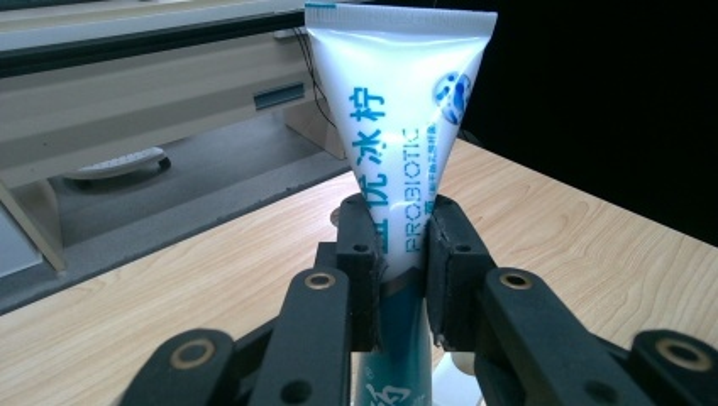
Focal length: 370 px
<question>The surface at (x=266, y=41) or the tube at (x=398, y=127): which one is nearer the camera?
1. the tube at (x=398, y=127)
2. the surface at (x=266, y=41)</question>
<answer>1</answer>
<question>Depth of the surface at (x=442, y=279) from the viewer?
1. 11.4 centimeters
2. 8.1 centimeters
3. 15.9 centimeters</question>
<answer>2</answer>
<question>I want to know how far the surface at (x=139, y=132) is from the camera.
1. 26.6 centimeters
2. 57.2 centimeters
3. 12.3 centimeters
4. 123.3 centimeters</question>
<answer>4</answer>
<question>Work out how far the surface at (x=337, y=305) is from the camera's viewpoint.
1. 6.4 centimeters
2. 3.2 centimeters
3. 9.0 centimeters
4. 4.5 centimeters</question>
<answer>1</answer>
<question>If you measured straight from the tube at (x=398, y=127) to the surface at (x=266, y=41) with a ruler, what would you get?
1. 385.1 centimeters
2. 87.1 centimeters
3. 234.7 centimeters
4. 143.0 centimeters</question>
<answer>4</answer>
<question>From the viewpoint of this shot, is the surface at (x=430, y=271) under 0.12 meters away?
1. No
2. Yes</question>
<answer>2</answer>
